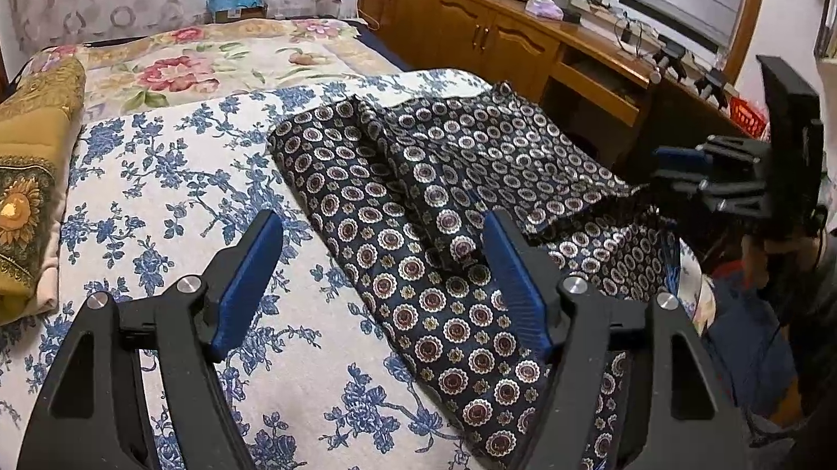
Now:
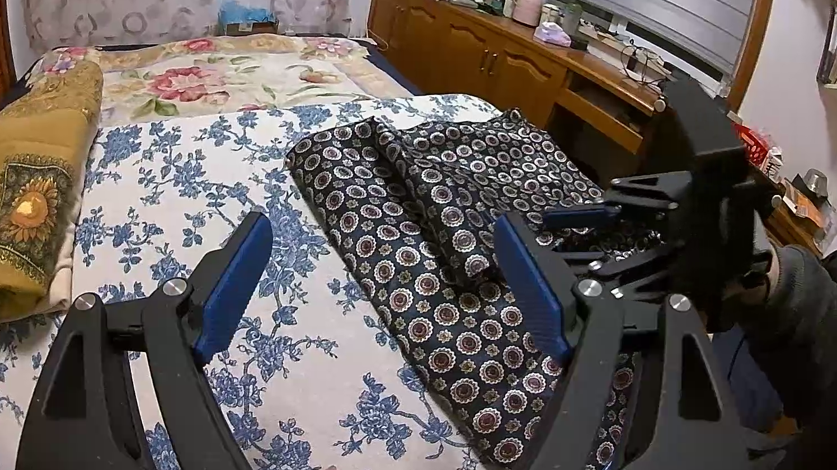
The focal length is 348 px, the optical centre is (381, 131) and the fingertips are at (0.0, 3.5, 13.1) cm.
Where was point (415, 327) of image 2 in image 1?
[400, 315]
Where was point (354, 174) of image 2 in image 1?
[336, 154]
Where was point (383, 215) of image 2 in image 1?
[365, 197]
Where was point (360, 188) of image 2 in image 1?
[341, 169]
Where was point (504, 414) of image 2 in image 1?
[495, 406]
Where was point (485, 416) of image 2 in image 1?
[475, 407]
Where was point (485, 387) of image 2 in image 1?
[474, 377]
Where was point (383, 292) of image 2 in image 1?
[366, 278]
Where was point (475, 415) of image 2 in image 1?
[465, 407]
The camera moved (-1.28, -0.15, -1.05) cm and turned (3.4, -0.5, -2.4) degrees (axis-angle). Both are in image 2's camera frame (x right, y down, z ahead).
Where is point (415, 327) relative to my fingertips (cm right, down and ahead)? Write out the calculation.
Same point in image 1: (400, 315)
Lens distortion: too large to triangulate
Depth by eye ~ 18.9 cm
Right of the camera ~ 2.1 cm
Down from the camera ~ 12.1 cm
From the fingertips = (right, down, depth) - fingertips = (2.1, 12.1, 18.9) - (0.0, 3.5, 13.1) = (2.1, 8.6, 5.8) cm
Between the fingers? no
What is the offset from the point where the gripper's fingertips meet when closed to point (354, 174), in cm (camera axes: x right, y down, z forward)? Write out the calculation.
Same point in image 1: (336, 154)
Lens distortion: small
Without the rotation = (336, 154) rotated by (-3.4, 0.5, 2.4) degrees = (337, 173)
Disparity in x = 337 - 354 = -17 px
Pixels from centre = 337 - 381 = -44 px
Depth = (focal length * move right - pixels from centre * move ahead) / disparity = (348 * (-1.28) - (-44) * (-1.05)) / (-17) = (-445.44 - 46.2) / (-17) = -491.64 / (-17) = 28.9 cm
Right of the camera = (x - centre x) * depth / focal length = (354 - 381) * 28.9 / 348 = -2.2 cm
Down from the camera = (y - centre y) * depth / focal length = (174 - 131) * 28.9 / 348 = 3.6 cm
From the fingertips = (right, down, depth) - fingertips = (-2.2, 3.6, 28.9) - (0.0, 3.5, 13.1) = (-2.2, 0.1, 15.8) cm
Between the fingers? no
